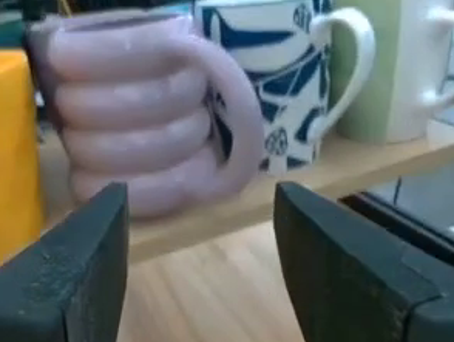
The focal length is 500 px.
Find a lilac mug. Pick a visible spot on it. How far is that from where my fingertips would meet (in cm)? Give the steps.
Where the fingertips would meet: at (207, 198), depth ≈ 10.9 cm
Lilac mug: at (127, 65), depth ≈ 24.8 cm
Forward = object depth - fingertip depth = 24.8 - 10.9 = 13.9 cm
Right of the fingertips ≈ -2.6 cm
Down from the fingertips ≈ -4.2 cm
Straight-line distance = sqrt(forward^2 + right^2 + down^2) = sqrt(13.9^2 + (-2.6)^2 + (-4.2)^2) = 14.8 cm
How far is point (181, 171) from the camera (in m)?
0.265
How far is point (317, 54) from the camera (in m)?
0.290
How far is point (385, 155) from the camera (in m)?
0.319
